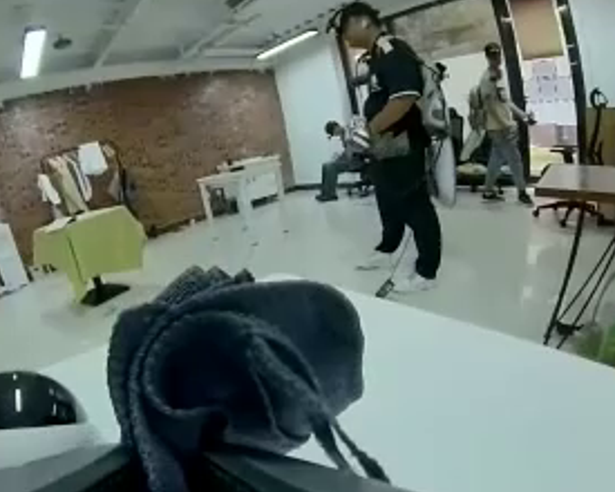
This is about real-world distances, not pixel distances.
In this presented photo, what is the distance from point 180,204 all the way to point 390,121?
388.7 centimetres

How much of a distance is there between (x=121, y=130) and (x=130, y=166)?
53.5 centimetres

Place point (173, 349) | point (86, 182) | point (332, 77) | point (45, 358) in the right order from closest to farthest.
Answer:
point (173, 349) → point (45, 358) → point (86, 182) → point (332, 77)

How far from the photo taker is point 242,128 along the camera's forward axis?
221.03 inches

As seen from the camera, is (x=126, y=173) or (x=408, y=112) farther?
(x=126, y=173)

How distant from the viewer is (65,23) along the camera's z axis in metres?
2.700

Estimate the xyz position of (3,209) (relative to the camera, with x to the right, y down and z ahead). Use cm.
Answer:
(-367.0, -57.4, 304.7)

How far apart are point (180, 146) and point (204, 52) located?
1.578 metres

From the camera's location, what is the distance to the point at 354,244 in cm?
318.6

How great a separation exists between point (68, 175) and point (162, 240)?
148.4cm

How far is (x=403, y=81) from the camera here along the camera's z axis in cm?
165.0

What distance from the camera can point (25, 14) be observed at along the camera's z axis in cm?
217.5

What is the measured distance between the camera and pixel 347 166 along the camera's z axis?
5.059 metres

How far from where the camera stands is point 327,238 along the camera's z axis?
3439mm

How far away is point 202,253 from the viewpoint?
11.171ft

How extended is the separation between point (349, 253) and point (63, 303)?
2.593 meters

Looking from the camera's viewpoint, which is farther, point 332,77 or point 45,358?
point 332,77

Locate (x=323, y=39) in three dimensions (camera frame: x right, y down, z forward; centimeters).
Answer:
(40.4, -313.5, 501.6)

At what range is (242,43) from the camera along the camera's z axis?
16.536 feet

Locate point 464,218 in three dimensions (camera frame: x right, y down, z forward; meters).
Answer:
(1.588, -0.289, 3.568)

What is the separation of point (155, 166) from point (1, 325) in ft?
10.377

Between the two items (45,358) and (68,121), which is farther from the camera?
(68,121)

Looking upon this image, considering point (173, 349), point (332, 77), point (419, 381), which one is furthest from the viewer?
point (332, 77)
